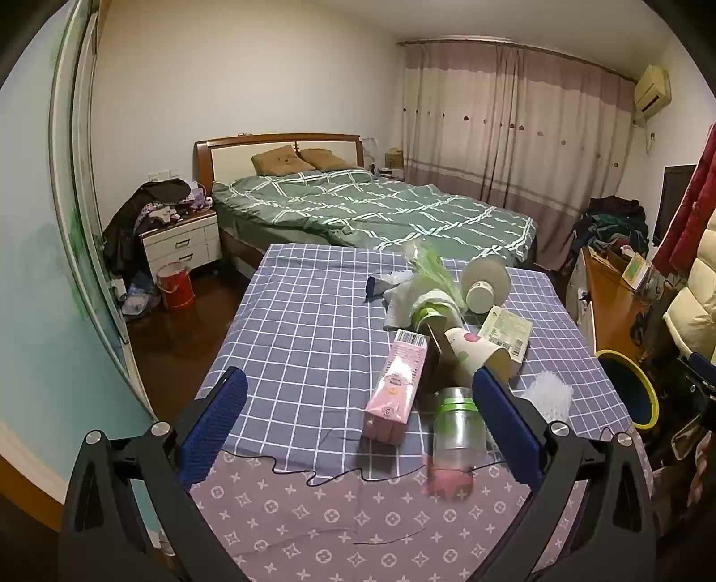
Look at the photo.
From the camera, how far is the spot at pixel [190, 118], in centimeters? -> Roughly 154 cm from the viewpoint.
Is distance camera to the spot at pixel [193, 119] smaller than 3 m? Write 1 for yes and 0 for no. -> 1
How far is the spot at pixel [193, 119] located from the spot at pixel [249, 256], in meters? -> Around 1.30 m, point to point.
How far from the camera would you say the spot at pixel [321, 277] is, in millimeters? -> The camera is 517 mm from the spot at pixel [321, 277].
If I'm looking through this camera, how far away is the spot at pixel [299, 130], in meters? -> Looks like 2.33 m.
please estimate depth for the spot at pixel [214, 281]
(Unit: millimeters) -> Estimated at 1869 mm.
